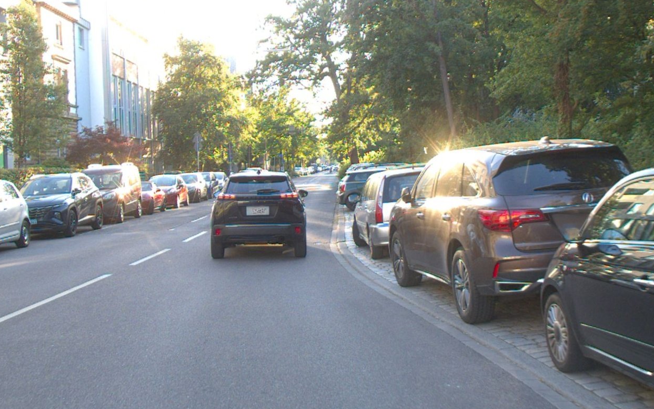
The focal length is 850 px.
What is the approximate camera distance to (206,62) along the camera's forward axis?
73508 millimetres

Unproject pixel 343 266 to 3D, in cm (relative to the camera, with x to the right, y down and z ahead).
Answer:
(29, 98, 1434)

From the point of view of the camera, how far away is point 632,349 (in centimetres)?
532

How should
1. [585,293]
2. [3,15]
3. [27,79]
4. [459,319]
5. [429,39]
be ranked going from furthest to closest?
[3,15]
[27,79]
[429,39]
[459,319]
[585,293]

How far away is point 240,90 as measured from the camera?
78369 mm

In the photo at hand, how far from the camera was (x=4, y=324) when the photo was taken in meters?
9.13

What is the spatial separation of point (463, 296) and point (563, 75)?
28.7ft

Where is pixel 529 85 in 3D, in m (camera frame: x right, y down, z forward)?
(3.94, -2.22, 16.46)

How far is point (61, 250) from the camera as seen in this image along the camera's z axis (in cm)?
1883

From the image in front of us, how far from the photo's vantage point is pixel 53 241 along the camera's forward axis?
21553mm

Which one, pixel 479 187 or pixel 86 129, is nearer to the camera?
pixel 479 187

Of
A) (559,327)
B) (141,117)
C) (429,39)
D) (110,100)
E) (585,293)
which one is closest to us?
(585,293)

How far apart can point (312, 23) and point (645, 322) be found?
71773mm

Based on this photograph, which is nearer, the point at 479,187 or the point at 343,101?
the point at 479,187

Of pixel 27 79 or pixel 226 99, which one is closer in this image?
pixel 27 79

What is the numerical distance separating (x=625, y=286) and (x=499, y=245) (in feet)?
8.22

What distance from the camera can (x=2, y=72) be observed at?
39594 millimetres

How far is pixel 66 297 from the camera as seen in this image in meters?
11.0

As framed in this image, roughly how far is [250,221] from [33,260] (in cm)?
500

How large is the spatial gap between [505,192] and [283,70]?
222 ft

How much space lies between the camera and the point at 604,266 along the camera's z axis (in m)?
5.56

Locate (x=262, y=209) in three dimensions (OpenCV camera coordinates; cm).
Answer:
(-113, 8, 1486)

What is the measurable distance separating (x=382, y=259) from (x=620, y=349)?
29.3 feet
